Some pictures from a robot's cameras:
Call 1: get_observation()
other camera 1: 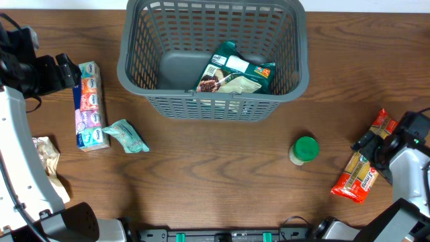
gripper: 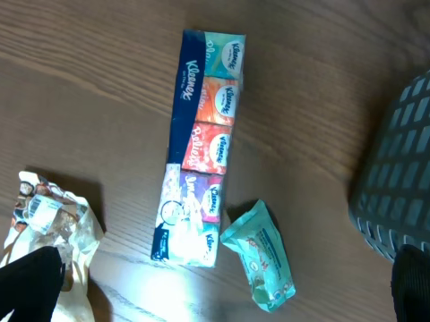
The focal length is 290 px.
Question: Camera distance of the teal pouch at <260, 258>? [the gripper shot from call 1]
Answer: 334 millimeters

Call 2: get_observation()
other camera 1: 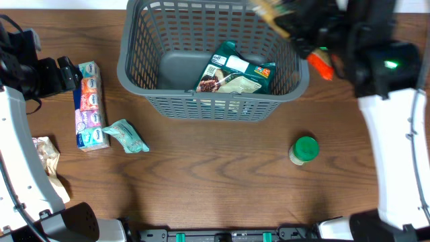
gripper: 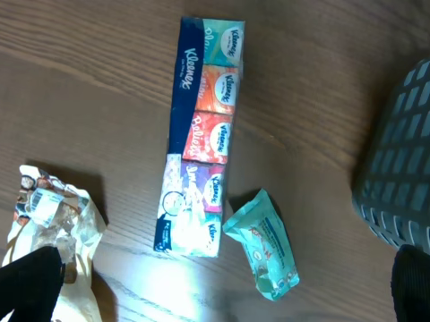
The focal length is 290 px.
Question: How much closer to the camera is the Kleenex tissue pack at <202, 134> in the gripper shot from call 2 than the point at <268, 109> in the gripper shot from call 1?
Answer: 72 millimeters

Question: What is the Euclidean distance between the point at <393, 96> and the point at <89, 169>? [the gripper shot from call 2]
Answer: 399 millimeters

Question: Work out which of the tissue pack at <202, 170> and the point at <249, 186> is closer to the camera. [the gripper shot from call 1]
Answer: the tissue pack at <202, 170>

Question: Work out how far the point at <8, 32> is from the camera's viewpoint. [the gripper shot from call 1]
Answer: 371 millimeters

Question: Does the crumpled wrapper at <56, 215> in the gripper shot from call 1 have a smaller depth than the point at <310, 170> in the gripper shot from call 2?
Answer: yes

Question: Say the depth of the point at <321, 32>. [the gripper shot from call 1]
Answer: 401 millimeters

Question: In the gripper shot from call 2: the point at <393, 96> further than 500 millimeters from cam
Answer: no

